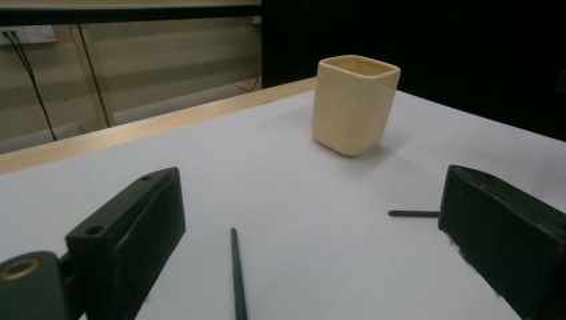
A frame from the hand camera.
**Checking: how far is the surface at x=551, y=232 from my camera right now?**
About 6.1 cm.

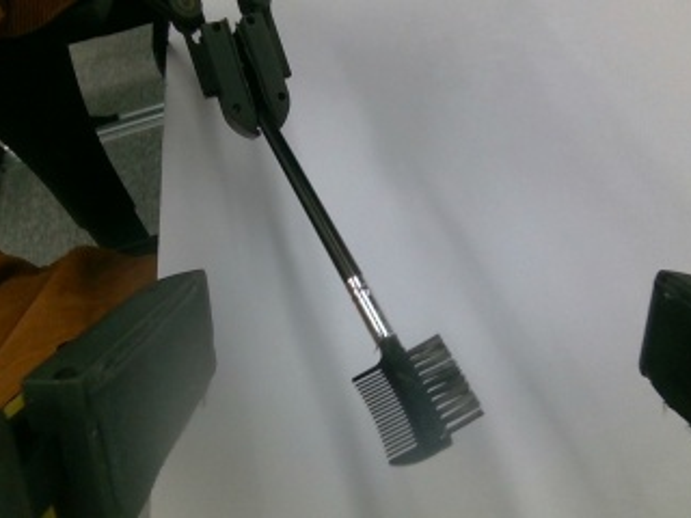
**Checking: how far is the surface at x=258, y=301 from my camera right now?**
About 24.3 cm.

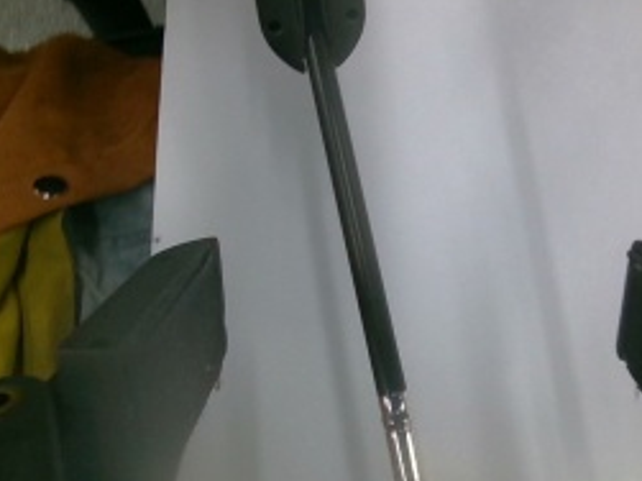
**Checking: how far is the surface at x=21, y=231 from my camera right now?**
About 25.0 cm.

